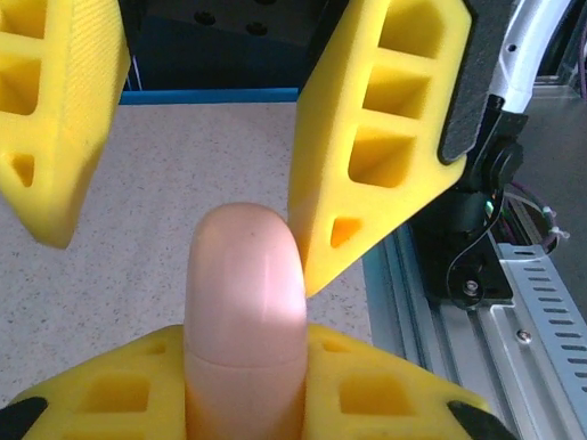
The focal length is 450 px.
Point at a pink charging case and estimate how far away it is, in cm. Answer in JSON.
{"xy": [245, 303], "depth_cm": 6.3}
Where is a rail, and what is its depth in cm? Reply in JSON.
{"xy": [547, 303], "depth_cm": 37.1}
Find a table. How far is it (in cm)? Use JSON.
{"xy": [160, 178], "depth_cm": 54.7}
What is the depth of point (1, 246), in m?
0.477
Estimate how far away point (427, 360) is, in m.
0.343
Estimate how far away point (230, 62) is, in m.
0.699
